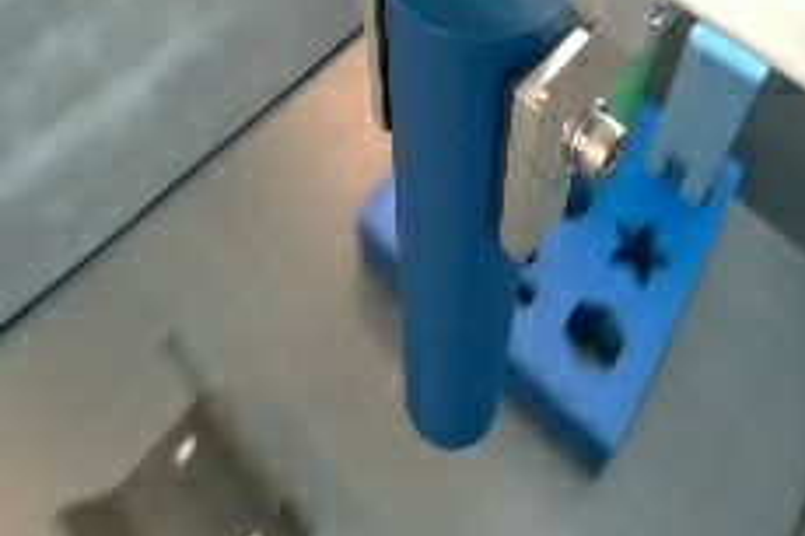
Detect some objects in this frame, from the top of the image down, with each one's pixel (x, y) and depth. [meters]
light blue block: [715, 85], 0.373 m
green block: [624, 96], 0.423 m
blue shape sorter board: [603, 296], 0.400 m

